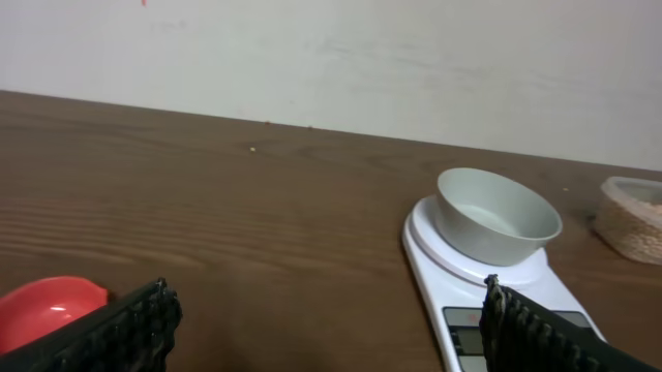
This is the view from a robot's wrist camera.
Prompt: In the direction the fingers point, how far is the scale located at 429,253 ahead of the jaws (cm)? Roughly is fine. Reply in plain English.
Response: The axial distance from the jaws to the scale located at 429,253 is 19 cm.

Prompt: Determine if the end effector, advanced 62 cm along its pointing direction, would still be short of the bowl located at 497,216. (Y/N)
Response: N

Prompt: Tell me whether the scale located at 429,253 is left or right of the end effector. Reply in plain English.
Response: Relative to my fingers, the scale located at 429,253 is on my right.

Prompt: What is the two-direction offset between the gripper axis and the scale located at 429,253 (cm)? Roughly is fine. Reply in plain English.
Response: In the tool frame, pointing the fingers straight at the scale located at 429,253 calls for a shift of 9 cm right and 13 cm down.

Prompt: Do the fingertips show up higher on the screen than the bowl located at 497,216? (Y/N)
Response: N.

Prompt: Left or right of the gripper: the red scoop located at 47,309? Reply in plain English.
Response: Horizontally, the red scoop located at 47,309 is offset from the gripper to the left.

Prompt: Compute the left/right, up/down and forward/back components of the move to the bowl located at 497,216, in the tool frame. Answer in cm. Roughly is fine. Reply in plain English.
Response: The hand-frame displacement from the fingertips to the bowl located at 497,216 is 18 cm right, 12 cm down and 25 cm forward.

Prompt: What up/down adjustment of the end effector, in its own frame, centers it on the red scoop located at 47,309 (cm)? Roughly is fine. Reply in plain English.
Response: The gripper's vertical error to the red scoop located at 47,309, expressed in its own frame, is 10 cm down.

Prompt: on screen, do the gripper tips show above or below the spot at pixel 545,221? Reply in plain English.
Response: In the picture, the gripper tips are below the spot at pixel 545,221.

